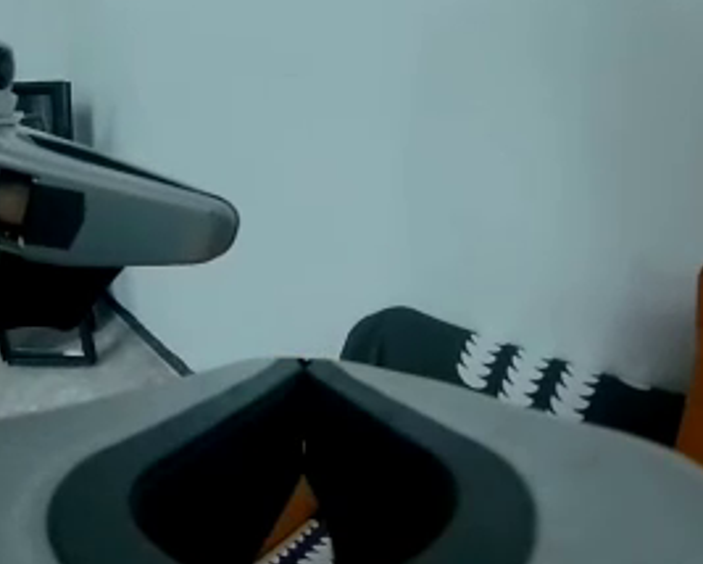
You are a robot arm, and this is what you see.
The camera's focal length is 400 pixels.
Okay, the surface at (275, 75) versus the surface at (185, 288): which one's closer to the camera?
Answer: surface at (275, 75)
Okay, the surface at (90, 243) versus the surface at (651, 349): which one's closer to the camera?
Answer: surface at (90, 243)
Okay, the surface at (351, 169) versus the surface at (667, 204): which one's closer to the camera?
Answer: surface at (667, 204)
